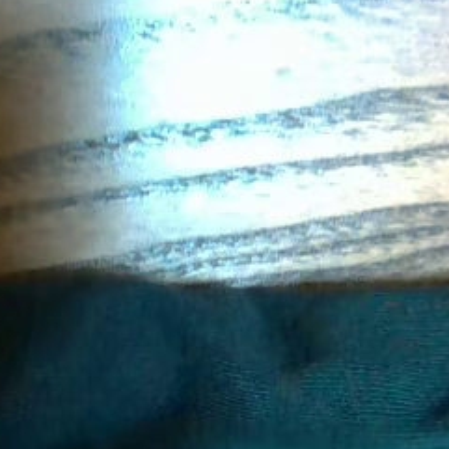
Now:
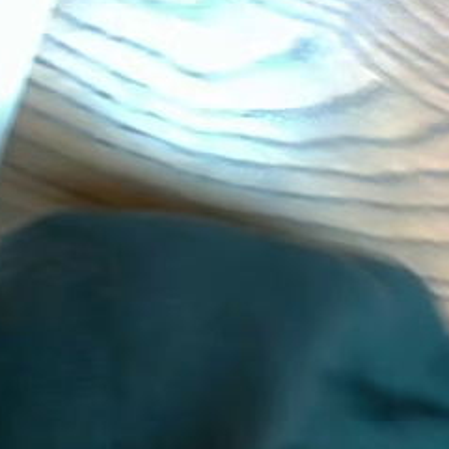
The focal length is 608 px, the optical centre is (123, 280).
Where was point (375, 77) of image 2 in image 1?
out of view
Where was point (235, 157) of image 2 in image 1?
out of view
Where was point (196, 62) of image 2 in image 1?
out of view
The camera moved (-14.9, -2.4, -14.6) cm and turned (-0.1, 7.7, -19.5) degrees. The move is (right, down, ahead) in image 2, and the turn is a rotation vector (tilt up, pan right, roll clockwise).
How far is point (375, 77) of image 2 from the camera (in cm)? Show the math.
Match in image 1: out of view, so can't triangulate
Estimated depth ≈ 19.4 cm
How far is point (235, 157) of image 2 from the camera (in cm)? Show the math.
Match in image 1: out of view, so can't triangulate
Estimated depth ≈ 19.4 cm
